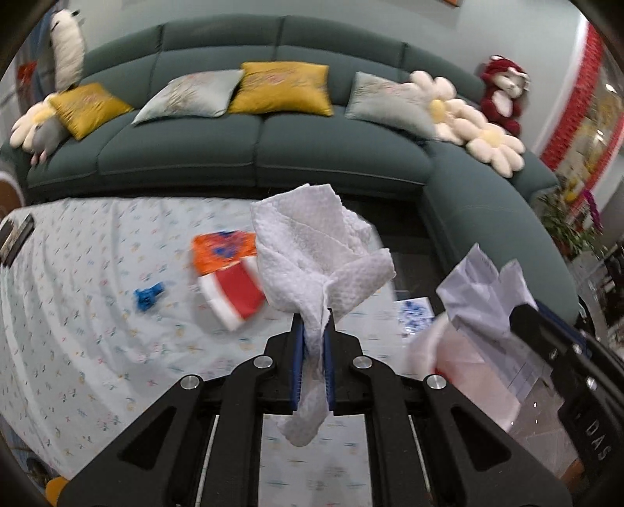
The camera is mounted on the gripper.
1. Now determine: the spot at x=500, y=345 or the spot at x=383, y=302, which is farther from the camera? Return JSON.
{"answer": "spot at x=383, y=302"}
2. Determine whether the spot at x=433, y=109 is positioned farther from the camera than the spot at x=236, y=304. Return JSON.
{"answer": true}
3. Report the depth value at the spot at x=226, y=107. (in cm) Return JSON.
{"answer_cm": 78.6}
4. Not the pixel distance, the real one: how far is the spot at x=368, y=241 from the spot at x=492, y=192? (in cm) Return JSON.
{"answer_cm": 102.7}
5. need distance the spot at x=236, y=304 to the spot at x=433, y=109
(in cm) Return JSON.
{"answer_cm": 141.3}
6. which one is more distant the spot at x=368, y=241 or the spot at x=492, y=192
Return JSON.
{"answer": "spot at x=492, y=192"}
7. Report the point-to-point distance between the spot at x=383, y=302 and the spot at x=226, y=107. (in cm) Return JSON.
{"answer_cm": 91.0}
